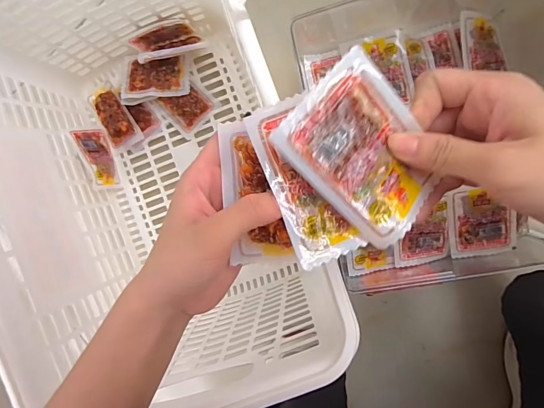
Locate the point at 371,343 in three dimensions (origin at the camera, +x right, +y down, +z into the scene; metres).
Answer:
(0.135, 0.189, 0.514)

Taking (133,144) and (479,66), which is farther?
(133,144)

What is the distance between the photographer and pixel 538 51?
416 millimetres

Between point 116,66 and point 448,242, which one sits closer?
point 448,242

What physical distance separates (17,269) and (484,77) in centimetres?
41.7

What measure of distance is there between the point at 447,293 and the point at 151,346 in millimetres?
403

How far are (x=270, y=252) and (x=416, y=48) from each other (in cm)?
32.3

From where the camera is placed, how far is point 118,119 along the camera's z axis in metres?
0.499

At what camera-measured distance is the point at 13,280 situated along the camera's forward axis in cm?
35.4

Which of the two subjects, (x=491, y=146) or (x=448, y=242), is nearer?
(x=491, y=146)

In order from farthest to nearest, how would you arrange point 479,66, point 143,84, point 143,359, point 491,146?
point 143,84
point 479,66
point 143,359
point 491,146

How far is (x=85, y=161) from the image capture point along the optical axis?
1.550ft

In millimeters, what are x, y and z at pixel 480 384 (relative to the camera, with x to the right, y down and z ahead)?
(273, 237, 500)

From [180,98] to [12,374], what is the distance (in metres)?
0.357

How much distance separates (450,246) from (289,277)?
0.652 feet

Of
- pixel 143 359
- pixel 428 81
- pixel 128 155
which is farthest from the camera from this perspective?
pixel 128 155

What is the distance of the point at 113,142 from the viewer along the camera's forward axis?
524 mm

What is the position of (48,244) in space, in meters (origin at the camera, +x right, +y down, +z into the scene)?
(-0.243, 0.044, 0.399)

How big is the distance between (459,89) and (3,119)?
435 mm

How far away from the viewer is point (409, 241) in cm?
43.5

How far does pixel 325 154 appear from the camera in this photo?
20.1cm

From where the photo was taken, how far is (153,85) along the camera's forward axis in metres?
0.477

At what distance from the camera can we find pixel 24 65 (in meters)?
0.428
